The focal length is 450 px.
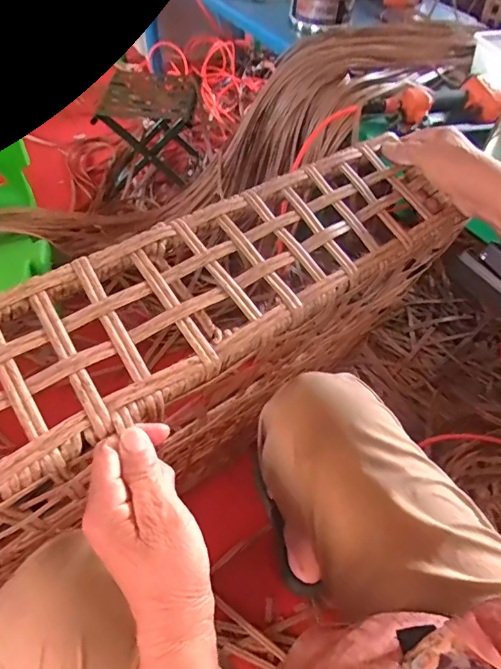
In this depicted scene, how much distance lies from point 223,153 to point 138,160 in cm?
42.1

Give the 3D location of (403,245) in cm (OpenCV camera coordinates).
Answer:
(14.1, -8.2, 41.4)

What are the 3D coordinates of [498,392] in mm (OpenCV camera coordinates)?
(583, 137, 1061)

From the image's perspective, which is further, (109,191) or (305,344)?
(109,191)

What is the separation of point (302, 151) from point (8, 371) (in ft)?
2.562

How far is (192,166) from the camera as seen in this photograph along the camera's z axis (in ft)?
5.103

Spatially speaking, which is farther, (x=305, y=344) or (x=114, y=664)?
(x=305, y=344)

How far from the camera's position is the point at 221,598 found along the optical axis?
2.580 ft

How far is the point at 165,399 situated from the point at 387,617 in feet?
0.814

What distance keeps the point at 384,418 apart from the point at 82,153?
1.534 m

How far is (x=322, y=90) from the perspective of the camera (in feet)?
2.910

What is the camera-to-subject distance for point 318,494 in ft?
1.415

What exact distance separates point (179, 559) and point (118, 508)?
0.151ft

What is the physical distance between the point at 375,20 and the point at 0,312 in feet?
4.309

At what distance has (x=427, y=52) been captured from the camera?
0.999m

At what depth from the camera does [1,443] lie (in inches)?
35.55

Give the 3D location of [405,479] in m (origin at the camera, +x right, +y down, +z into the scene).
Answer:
(0.141, 0.132, 0.410)

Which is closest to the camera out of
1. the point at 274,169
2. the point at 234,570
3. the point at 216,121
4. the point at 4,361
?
the point at 4,361

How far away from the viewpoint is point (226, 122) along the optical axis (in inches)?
68.26

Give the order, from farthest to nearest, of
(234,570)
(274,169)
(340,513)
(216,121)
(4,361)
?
(216,121)
(274,169)
(234,570)
(340,513)
(4,361)

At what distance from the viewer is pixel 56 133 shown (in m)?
1.739

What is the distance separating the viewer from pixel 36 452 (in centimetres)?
27.5

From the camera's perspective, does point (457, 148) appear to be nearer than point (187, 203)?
Yes
